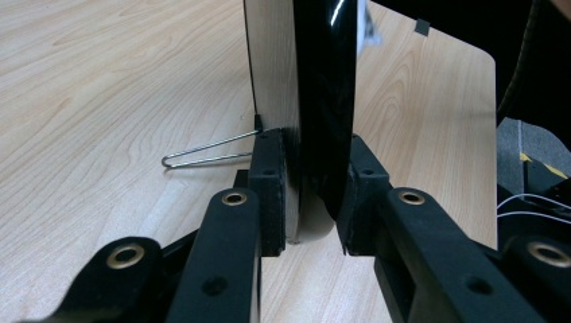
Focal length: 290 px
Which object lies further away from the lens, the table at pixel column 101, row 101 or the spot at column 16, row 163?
The table at pixel column 101, row 101.

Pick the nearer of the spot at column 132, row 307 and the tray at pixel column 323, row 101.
The spot at column 132, row 307.

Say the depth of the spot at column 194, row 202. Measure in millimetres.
Approximately 202 millimetres.

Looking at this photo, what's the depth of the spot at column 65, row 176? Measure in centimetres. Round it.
Approximately 19 centimetres.

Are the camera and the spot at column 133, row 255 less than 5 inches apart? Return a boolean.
True

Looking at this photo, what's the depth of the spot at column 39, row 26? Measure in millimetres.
Approximately 273 millimetres.

